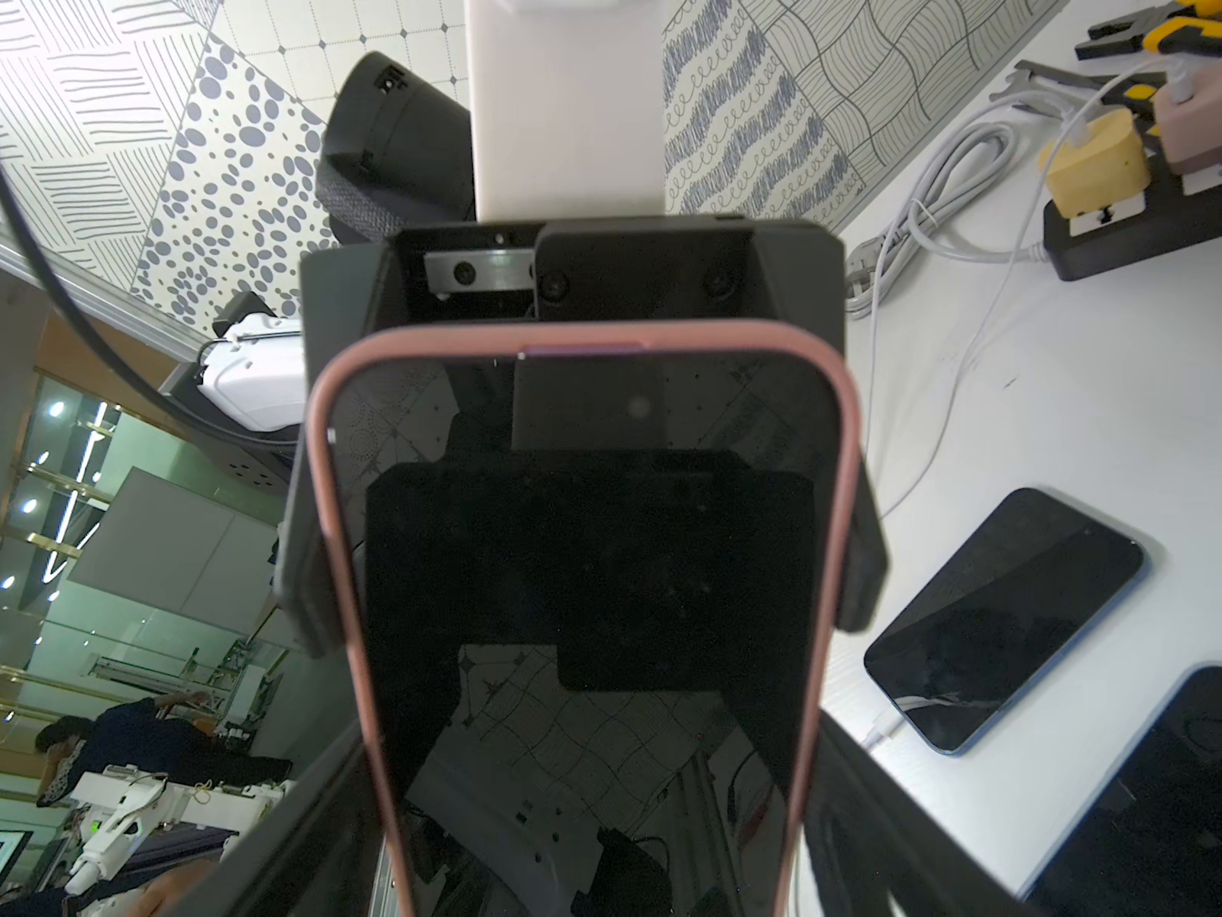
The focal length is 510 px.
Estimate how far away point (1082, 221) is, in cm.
33.5
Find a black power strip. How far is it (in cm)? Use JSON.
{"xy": [1182, 218], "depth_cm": 29.9}
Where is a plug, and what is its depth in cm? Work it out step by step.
Position in the image: (1100, 170)
Edge pixels: (1083, 135), (1111, 204)
Size in pixels = √((1111 − 1083)² + (204 − 135)²) = 74 px
Actual size ≈ 4.6 cm
Depth = focal length × actual size ÷ size in pixels = 510 × 4.6 ÷ 74 = 31.7 cm
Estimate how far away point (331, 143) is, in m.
0.176
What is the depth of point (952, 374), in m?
0.392
